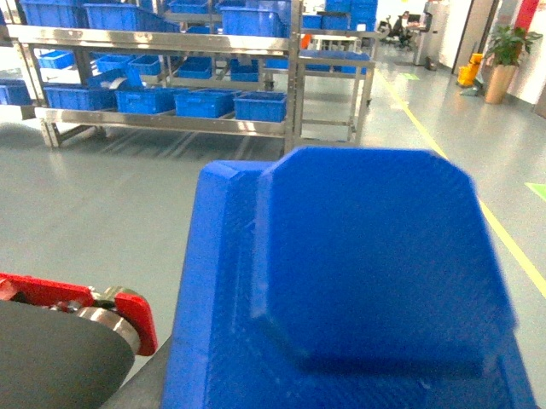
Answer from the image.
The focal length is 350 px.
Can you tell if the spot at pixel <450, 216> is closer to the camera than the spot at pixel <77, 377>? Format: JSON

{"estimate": true}

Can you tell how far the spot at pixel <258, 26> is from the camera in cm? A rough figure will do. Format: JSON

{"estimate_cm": 216}

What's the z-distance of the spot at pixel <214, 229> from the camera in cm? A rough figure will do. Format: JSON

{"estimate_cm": 7}

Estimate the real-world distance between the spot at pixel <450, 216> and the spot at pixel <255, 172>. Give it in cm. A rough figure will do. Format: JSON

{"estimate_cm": 4}

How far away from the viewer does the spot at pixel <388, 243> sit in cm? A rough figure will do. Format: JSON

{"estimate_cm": 6}

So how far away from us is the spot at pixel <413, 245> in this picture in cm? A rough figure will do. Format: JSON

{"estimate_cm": 6}

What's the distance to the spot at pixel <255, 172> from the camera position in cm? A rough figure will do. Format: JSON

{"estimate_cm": 8}

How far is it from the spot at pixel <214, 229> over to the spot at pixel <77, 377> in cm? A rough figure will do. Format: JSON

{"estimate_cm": 34}

